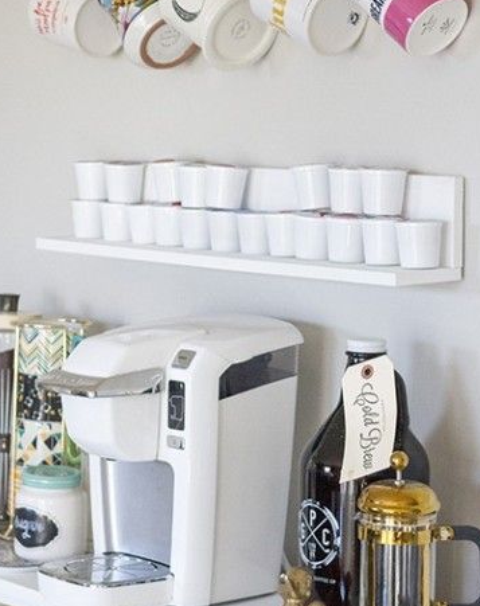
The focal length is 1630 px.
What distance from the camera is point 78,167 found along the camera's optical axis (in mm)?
2223

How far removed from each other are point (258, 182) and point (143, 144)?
26 centimetres

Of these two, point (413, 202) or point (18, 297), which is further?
point (18, 297)

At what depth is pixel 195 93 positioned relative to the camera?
7.08 feet

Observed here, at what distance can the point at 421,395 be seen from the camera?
1.90 meters

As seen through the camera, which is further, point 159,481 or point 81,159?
point 81,159

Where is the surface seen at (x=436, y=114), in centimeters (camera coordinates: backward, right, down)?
(-185, 22, -21)

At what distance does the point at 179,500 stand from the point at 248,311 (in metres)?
0.34

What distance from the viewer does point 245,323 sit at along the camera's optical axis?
200 cm

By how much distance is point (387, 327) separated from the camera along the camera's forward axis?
1.94 metres

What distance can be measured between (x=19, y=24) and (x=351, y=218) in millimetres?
789

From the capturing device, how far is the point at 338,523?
178cm

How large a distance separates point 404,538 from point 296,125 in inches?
22.9

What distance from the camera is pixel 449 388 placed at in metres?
1.87

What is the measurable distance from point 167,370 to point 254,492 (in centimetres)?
18

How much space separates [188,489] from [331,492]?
174 mm

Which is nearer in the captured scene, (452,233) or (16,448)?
(452,233)

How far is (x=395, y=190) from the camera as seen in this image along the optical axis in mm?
1850

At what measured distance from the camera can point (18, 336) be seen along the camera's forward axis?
2249 mm

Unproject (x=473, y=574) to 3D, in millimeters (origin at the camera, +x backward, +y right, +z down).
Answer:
(-1867, 265, 308)

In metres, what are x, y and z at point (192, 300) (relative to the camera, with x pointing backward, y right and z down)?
(-2.20, -0.06, 0.00)
